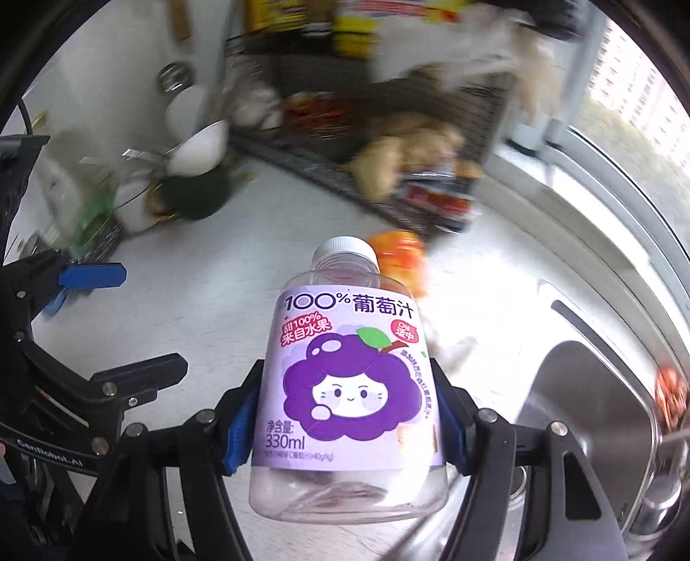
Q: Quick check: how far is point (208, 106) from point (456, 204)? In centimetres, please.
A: Around 31.8 centimetres.
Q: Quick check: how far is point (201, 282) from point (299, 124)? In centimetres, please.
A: Around 22.8 centimetres.
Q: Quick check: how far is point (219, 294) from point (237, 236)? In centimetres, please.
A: Around 7.7 centimetres.
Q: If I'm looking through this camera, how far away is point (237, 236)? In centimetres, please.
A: Around 28.0 centimetres.
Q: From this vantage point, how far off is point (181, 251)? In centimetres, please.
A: Around 27.1 centimetres.
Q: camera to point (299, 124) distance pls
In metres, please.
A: Around 0.281 metres.
